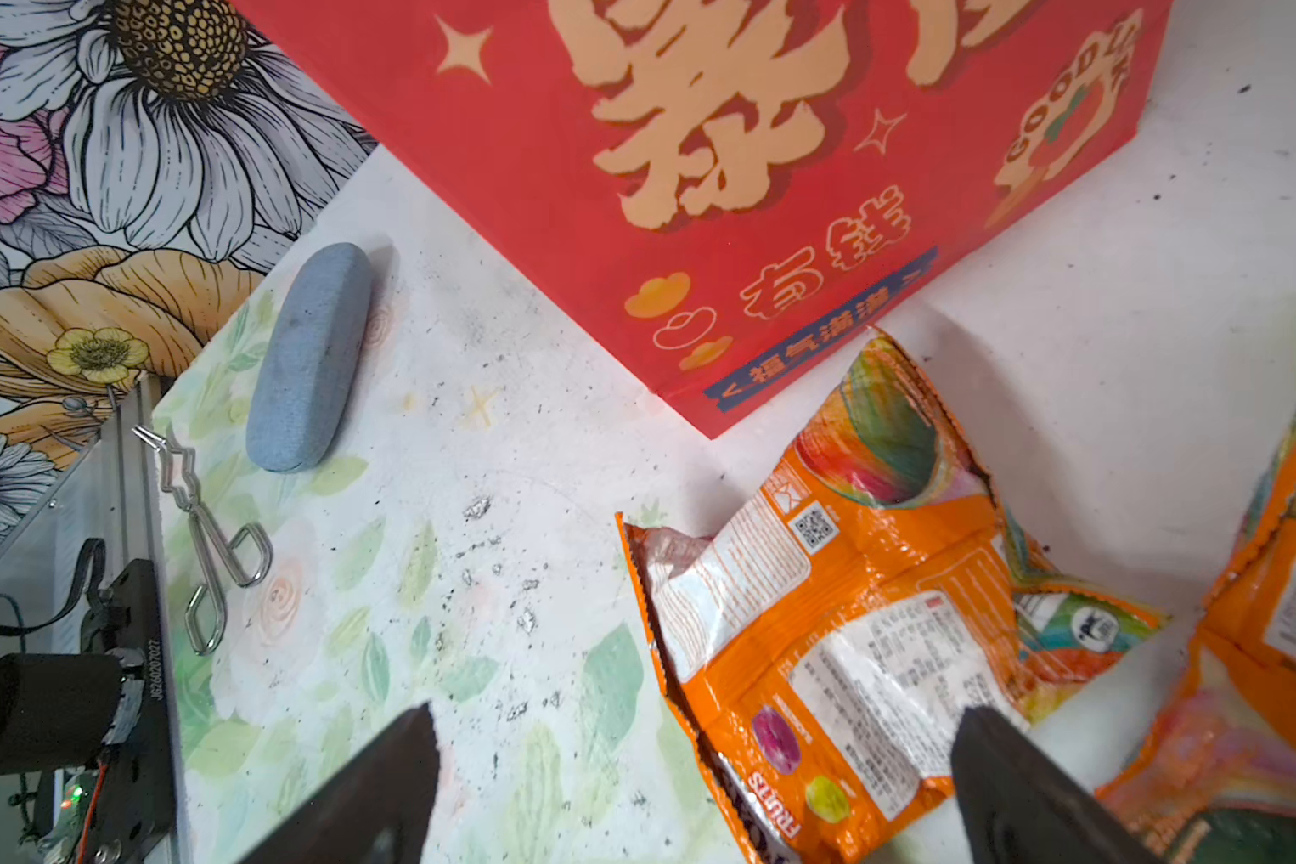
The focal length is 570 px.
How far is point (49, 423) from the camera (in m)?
0.53
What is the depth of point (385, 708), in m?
0.29
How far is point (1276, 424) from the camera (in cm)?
18.0
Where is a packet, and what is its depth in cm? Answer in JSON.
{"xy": [873, 605], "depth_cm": 17.9}
